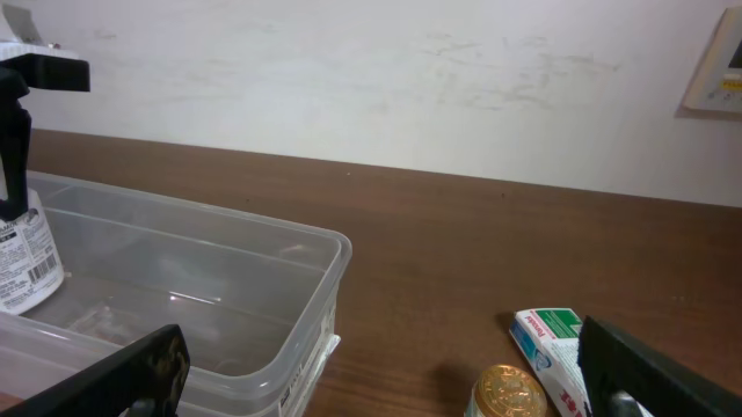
Side offset from my fingertips to the container at (230, 272) (millimeters)?
Left: 113 mm.
Estimate the distance from the fingertips to the white bottle label. (Unit: millimeters)
About 345 mm.
Is the container at (230, 272) still farther away than 300 mm along the line the tool tip is pointing? Write 1 for yes and 0 for no.
0
